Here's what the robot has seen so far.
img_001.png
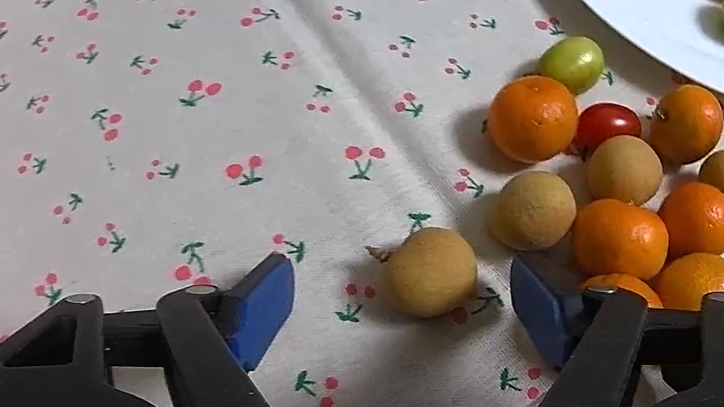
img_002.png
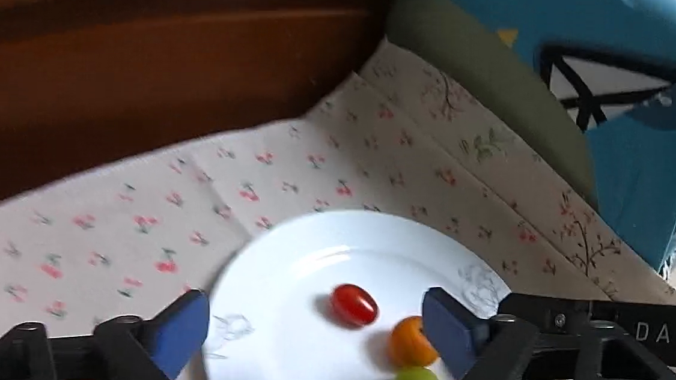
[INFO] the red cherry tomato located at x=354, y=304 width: 0.031 meters.
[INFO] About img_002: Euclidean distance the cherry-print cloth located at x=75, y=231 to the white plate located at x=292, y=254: 0.150 meters.
